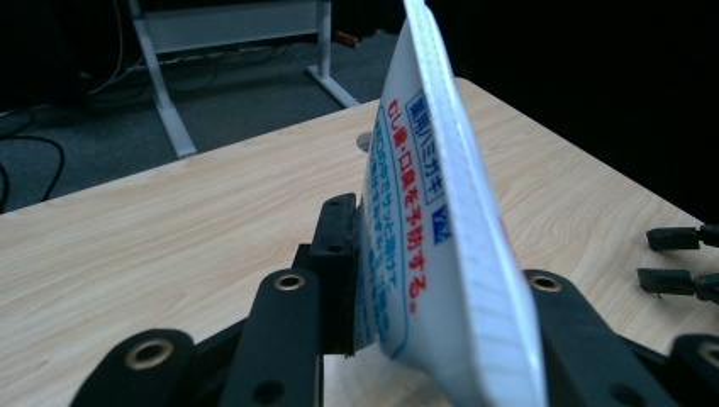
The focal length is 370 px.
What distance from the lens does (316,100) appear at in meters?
1.71

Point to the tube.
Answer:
(440, 229)

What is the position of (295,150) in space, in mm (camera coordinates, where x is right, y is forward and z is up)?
(-79, 458, 67)

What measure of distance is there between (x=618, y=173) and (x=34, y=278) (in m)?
0.65

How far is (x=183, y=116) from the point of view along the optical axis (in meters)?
1.53

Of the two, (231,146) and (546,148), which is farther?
(546,148)

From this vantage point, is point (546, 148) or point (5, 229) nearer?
point (5, 229)

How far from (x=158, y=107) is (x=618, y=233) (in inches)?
64.09

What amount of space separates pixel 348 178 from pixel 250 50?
1854 millimetres

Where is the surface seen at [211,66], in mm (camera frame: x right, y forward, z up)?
(-744, 1832, 685)

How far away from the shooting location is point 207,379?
6.6cm

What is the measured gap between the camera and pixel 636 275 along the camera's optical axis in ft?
1.22

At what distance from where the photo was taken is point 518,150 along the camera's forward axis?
0.50m

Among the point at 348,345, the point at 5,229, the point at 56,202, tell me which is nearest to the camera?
the point at 348,345

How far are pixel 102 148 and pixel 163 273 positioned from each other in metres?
1.32

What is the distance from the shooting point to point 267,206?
39.0 cm

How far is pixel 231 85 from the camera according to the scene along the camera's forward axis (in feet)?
5.70

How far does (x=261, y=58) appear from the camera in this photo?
6.393 ft
